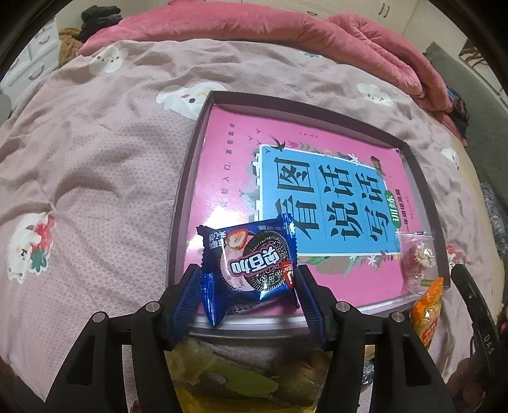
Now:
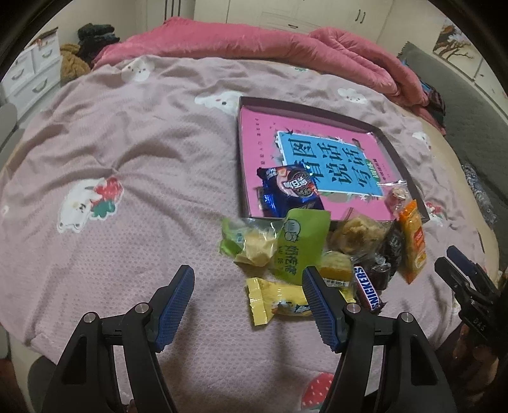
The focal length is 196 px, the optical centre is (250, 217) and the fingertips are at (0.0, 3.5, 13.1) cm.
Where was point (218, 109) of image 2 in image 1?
[176, 112]
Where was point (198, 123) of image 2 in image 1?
[143, 137]
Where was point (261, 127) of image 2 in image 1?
[235, 139]
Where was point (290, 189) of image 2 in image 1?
[243, 277]
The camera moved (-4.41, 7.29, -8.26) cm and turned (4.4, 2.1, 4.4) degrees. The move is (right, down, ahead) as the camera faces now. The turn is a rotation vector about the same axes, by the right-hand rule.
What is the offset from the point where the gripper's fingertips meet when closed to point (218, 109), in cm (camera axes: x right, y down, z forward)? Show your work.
Same point in image 1: (176, 112)
Lens distortion: too large to triangulate
Depth ~ 25.8 cm
Right of the camera ~ -4.7 cm
Down from the camera ~ -16.0 cm
Offset = (right, down, depth) - fingertips = (-4.7, -16.0, 25.8) - (0.0, 3.5, 13.1) = (-4.7, -19.5, 12.7) cm
Between the fingers? no
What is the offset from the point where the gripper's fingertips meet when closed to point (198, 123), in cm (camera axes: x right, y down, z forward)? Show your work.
Same point in image 1: (143, 137)
Lens distortion: too large to triangulate
Depth ~ 24.3 cm
Right of the camera ~ -7.2 cm
Down from the camera ~ -13.0 cm
Offset = (right, down, depth) - fingertips = (-7.2, -13.0, 24.3) - (0.0, 3.5, 13.1) = (-7.2, -16.5, 11.2) cm
Between the fingers? no
